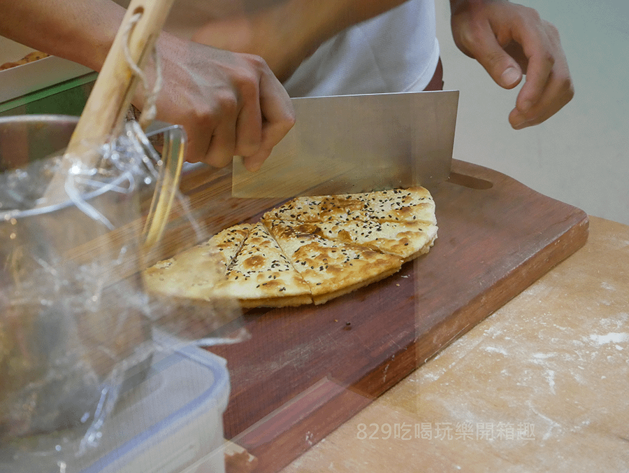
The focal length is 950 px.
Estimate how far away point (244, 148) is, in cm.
59.4
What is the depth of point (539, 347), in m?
0.719
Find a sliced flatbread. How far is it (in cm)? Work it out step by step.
Position in the image: (359, 207)
Endpoints: (264, 214), (433, 204)
Size in the image = sqrt((433 - 264)**2 + (214 - 204)**2) = 169 px
Physical size ~ 14.5 cm
Depth = focal length * physical size / size in the image = 950 * 14.5 / 169 = 81.5 cm
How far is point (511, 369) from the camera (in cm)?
69.8
